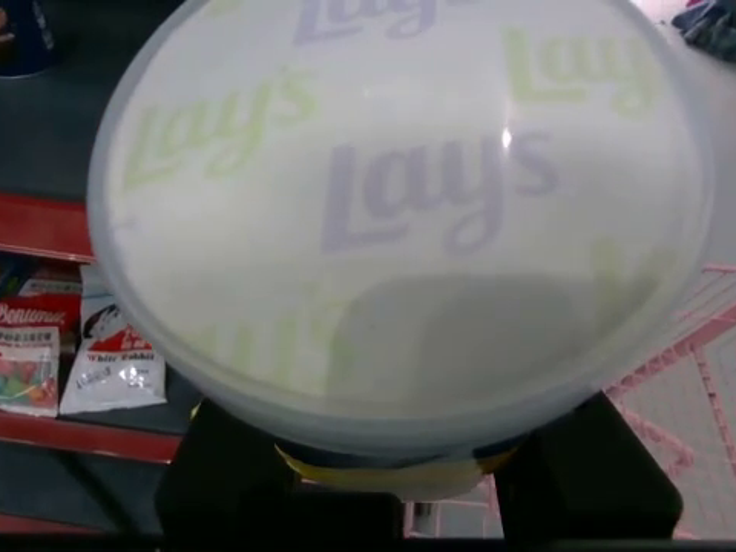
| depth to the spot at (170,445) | 25.9 inches |
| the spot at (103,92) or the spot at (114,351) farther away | the spot at (114,351) |
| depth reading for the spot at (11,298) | 27.8 inches |
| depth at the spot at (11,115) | 15.0 inches |
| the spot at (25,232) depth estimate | 13.1 inches |
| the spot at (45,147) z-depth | 14.1 inches |
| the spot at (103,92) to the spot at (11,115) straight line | 2.8 inches |
